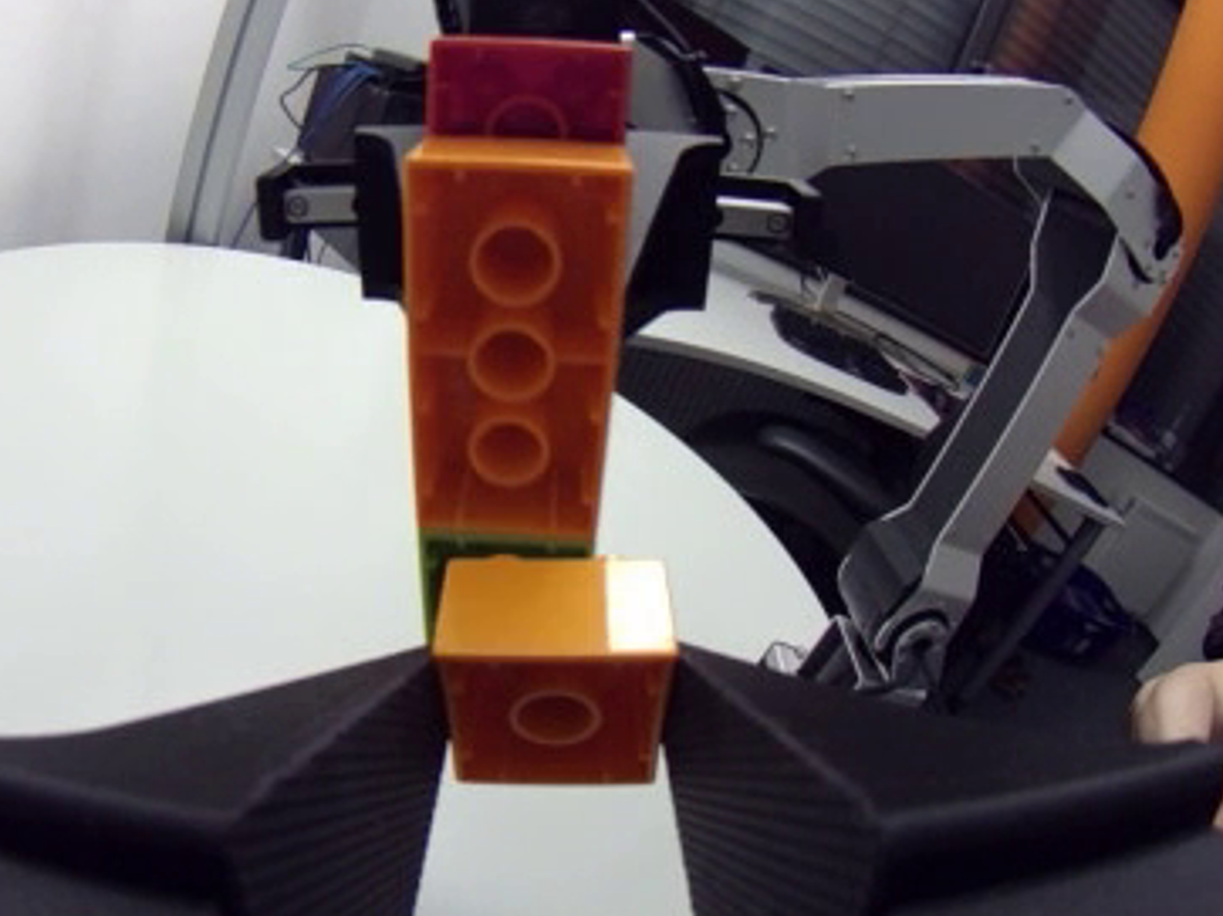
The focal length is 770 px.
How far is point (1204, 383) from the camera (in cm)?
231.5
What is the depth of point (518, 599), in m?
0.099
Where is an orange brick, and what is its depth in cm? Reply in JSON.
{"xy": [552, 627], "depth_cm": 9.5}
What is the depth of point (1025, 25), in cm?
184.9
